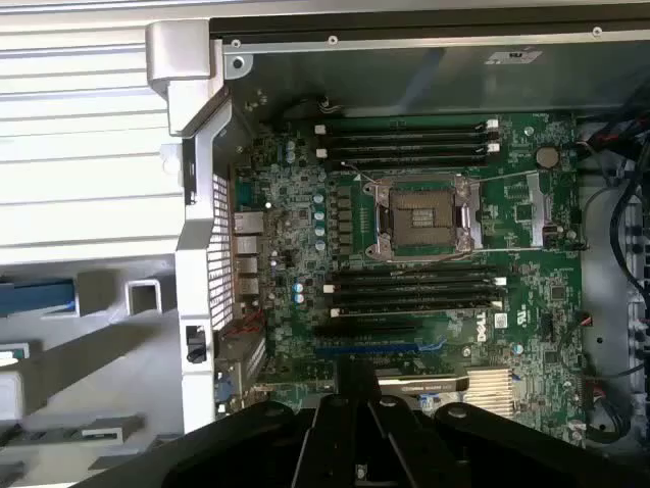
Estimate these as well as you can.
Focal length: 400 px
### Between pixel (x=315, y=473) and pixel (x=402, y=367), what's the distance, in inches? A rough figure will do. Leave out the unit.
10

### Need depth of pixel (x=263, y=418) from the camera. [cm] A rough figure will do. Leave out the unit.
10

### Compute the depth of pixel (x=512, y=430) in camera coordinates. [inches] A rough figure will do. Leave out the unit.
4

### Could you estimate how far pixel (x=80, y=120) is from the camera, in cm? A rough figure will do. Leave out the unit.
37

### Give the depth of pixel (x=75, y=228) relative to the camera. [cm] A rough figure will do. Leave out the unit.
37

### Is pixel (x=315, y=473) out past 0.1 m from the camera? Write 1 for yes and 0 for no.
0

